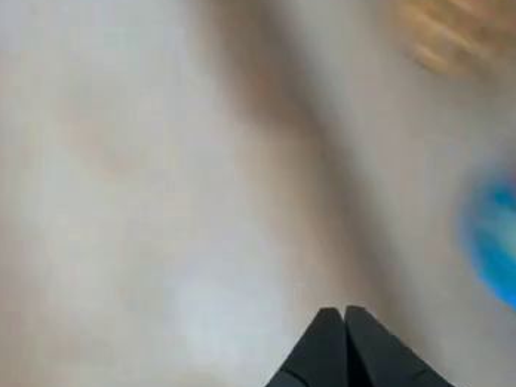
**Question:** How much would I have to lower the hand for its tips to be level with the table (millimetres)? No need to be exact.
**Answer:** ~79 millimeters

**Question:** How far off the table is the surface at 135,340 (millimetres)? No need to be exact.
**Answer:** ~0 millimeters

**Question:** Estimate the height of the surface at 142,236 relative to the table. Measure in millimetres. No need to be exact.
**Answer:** ~0 millimeters

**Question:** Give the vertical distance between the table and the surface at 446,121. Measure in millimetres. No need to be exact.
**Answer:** ~42 millimeters

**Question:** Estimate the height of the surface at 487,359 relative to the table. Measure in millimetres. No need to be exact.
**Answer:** ~38 millimeters

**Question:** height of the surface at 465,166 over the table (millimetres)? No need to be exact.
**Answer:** ~42 millimeters

